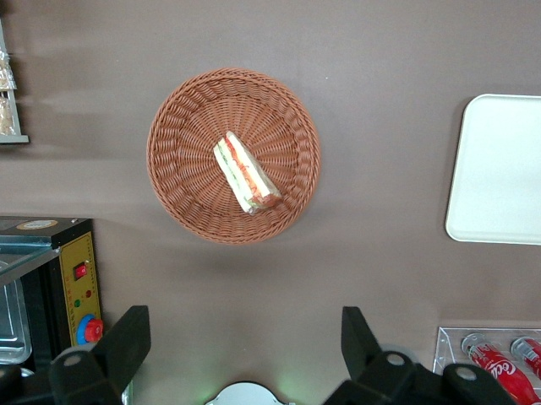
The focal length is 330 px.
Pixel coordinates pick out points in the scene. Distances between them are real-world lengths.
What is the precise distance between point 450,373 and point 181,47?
1.973 feet

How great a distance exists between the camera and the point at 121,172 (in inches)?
24.04

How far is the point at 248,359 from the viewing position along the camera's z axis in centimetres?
69.2

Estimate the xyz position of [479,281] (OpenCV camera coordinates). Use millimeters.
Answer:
(405, 146, 638)

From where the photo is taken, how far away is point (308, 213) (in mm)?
617

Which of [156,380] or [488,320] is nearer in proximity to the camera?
[488,320]

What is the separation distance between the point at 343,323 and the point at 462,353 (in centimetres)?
69.0

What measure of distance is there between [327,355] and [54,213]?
61.9 cm

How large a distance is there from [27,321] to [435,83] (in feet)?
2.587

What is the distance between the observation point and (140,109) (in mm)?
584

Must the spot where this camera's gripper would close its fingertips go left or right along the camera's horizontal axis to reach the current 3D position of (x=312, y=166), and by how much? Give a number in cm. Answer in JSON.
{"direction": "right", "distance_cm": 7.8}

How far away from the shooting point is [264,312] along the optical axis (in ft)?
2.188

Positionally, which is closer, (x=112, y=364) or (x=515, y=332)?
(x=112, y=364)

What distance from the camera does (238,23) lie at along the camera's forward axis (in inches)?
21.55

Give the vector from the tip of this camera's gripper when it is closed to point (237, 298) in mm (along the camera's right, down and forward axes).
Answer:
(-58, 132, 498)

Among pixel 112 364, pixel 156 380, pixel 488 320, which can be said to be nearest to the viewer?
pixel 112 364

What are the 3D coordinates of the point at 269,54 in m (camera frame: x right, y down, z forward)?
(-0.006, -0.261, 0.557)

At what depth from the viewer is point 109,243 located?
0.643 m

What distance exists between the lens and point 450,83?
559 millimetres

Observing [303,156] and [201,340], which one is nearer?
[303,156]

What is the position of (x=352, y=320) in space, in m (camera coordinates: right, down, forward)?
(0.032, 0.046, 0.131)

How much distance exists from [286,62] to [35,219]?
54.2 cm

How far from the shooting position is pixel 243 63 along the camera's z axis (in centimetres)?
56.1

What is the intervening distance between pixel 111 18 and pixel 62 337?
547mm

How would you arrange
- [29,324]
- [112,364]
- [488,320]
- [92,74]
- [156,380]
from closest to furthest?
[112,364] → [29,324] → [92,74] → [488,320] → [156,380]

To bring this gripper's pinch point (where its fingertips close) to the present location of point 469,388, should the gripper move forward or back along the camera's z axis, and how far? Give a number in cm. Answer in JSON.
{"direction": "back", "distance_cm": 7.4}

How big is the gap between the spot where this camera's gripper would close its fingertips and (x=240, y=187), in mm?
356
